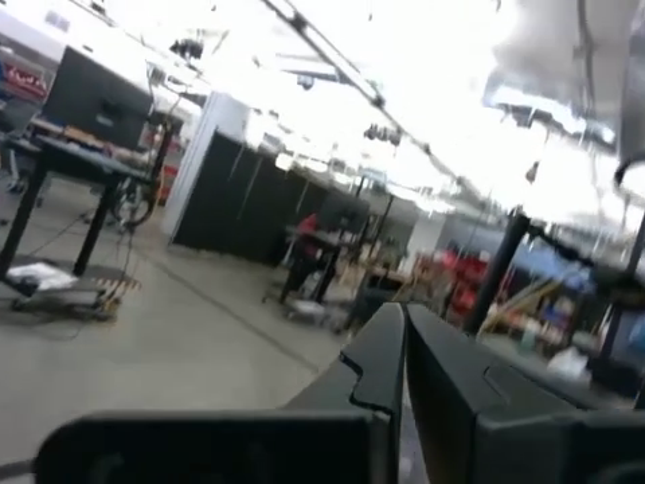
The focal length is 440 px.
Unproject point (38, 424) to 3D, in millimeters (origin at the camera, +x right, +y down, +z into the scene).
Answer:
(-1256, 811, 2043)

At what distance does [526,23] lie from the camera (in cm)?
315.3

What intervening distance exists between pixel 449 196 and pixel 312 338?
103.74 inches

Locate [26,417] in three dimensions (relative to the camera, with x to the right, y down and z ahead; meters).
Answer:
(-1.315, 0.784, 2.057)

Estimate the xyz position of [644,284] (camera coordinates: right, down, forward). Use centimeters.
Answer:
(29.3, 3.8, 36.6)

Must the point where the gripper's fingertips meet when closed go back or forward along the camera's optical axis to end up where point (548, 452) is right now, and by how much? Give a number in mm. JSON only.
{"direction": "back", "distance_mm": 70}

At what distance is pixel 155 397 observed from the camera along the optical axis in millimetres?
2600

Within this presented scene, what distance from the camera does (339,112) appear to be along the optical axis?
6.01 meters

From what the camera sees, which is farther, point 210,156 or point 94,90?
point 210,156

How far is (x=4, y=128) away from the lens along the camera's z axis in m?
3.11

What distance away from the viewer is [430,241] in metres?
5.78

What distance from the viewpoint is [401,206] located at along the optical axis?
19.308 feet

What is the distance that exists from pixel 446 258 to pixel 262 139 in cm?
299.9

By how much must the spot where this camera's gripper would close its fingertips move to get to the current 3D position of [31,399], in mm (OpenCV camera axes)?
(-1396, 732, 2081)

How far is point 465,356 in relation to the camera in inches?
2.87

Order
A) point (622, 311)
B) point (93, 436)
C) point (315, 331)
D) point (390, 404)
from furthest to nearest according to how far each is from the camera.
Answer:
point (315, 331) > point (622, 311) > point (390, 404) > point (93, 436)

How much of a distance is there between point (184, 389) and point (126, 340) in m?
0.67

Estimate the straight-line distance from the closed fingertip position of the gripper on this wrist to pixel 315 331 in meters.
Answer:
5.11

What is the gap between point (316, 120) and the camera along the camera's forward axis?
604.3 cm

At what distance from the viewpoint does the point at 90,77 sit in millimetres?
3037

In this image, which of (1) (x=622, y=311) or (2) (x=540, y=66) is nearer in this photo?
(1) (x=622, y=311)

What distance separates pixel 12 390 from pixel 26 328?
73.1cm

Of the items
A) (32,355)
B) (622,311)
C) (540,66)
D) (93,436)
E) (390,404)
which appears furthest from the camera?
(540,66)

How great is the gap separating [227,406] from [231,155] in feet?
12.84

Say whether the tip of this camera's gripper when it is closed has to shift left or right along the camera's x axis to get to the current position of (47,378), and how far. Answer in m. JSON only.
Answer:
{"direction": "left", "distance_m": 1.451}

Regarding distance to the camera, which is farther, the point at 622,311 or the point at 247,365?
the point at 247,365

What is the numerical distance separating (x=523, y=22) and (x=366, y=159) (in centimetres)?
304.7
